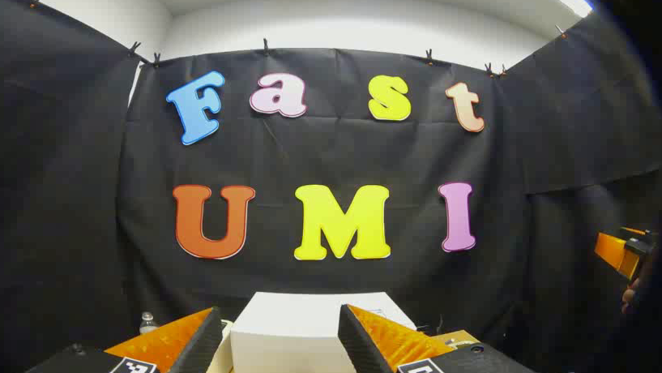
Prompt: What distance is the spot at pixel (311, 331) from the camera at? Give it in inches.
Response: 17.7 inches

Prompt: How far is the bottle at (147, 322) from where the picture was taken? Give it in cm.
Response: 43.3 centimeters

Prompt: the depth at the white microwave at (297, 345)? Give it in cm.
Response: 42.0 centimeters

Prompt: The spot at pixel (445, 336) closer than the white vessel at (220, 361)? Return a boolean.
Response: false

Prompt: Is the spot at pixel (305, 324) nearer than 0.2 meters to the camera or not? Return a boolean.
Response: false

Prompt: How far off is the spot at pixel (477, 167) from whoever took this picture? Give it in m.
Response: 0.947 meters

